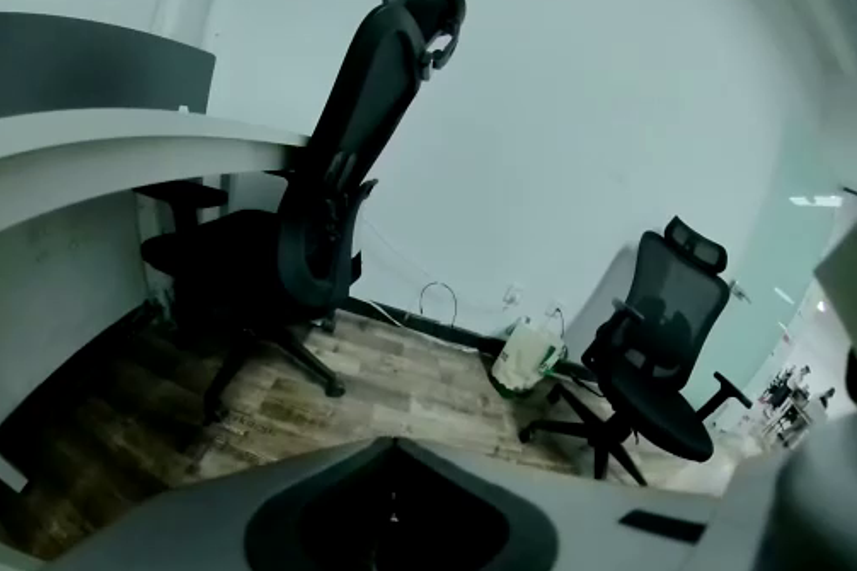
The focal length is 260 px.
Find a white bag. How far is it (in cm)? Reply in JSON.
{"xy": [532, 355], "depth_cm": 99.9}
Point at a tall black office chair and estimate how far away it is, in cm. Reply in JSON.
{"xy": [343, 201], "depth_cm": 59.4}
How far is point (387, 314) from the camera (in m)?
1.284
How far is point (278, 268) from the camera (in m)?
0.481
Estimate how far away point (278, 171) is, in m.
0.414
